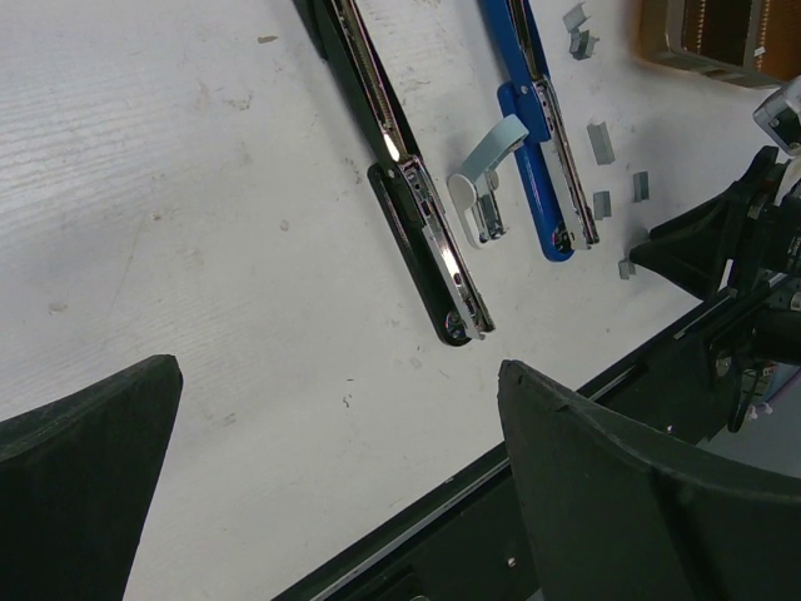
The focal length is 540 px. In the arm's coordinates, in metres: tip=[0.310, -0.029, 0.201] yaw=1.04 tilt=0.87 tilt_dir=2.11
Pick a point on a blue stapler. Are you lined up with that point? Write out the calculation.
Blue stapler: pixel (563, 219)
Going straight down, the gripper lands at: (186, 290)
Gap right in the picture ≈ 0.296 m
Gap up in the picture ≈ 0.044 m
Picture right, in the arm's axes = (cos(yaw), sin(yaw)) = (cos(1.04), sin(1.04)) = (0.506, 0.862)
Picture up, in the arm's axes = (-sin(yaw), cos(yaw)) = (-0.862, 0.506)
Move = gap right · picture right + gap up · picture up = 0.296 · (0.506, 0.862) + 0.044 · (-0.862, 0.506) = (0.112, 0.277) m
Target = tip + move = (0.310, -0.029) + (0.112, 0.277) = (0.422, 0.248) m
Distance to move = √(0.112² + 0.277²) = 0.299 m
Lined up (within 0.02 m)? 0.299 ≥ 0.02, so no
